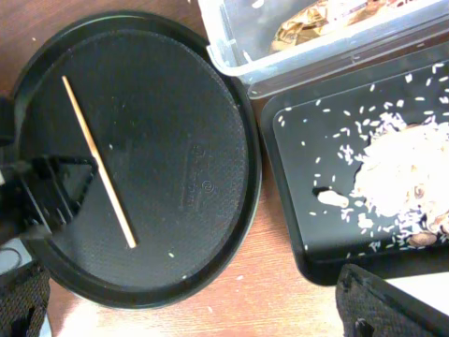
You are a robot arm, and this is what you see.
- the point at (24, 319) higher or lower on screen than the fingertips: lower
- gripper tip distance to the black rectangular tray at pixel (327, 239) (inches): 11
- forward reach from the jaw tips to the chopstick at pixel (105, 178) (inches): 11
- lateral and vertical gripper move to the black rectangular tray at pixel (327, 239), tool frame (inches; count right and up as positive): (6, -5)
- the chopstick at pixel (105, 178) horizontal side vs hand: left
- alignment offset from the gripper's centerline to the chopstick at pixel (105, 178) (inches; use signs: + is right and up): (-4, -4)
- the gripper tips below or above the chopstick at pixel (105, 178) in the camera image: below
